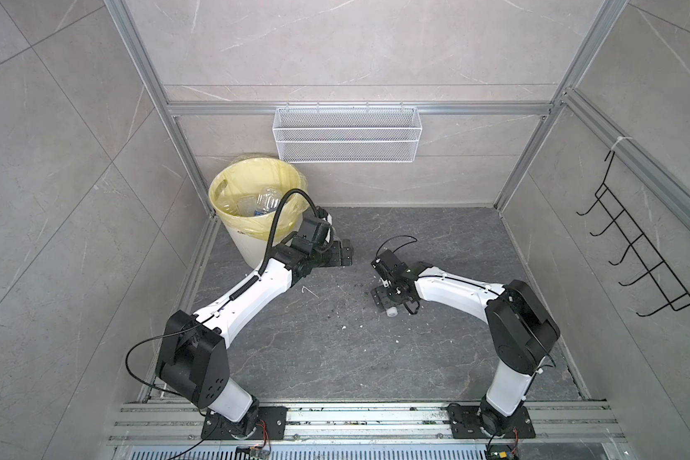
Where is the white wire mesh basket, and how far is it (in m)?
(318, 126), 0.999 m
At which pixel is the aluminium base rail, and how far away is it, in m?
(141, 436), 0.734 m
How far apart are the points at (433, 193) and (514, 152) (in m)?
0.32
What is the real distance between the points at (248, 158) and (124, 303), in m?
0.52
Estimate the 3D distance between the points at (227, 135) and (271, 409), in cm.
84.1
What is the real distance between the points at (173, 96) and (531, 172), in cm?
122.8
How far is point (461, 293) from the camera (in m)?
0.56
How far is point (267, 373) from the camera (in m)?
0.83
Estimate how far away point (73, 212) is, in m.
0.63
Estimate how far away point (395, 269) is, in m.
0.74
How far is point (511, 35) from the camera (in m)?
0.80
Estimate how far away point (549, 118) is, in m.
0.95
